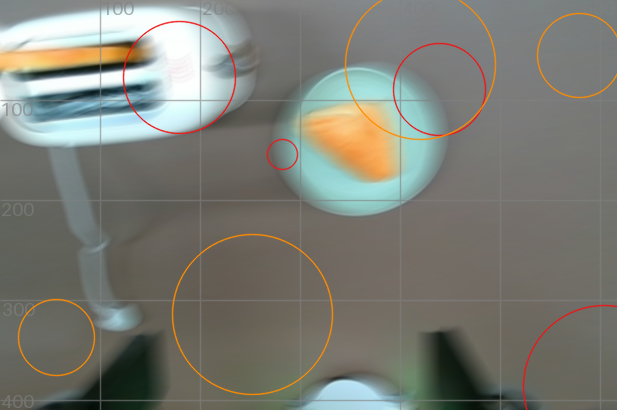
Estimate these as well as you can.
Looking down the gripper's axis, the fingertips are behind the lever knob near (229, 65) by 0.32 metres.
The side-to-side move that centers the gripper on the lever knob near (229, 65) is 0.09 metres left.
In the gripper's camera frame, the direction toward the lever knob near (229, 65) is up.
